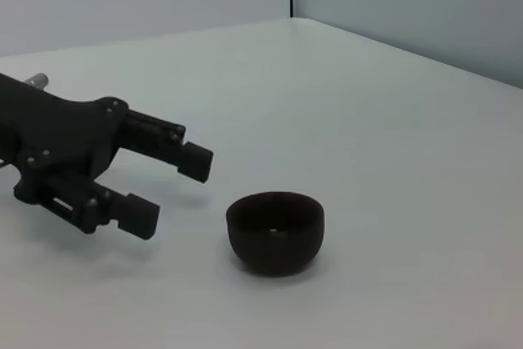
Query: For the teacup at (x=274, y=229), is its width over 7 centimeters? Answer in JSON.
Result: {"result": false}
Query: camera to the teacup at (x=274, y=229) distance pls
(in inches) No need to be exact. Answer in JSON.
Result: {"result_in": 17}
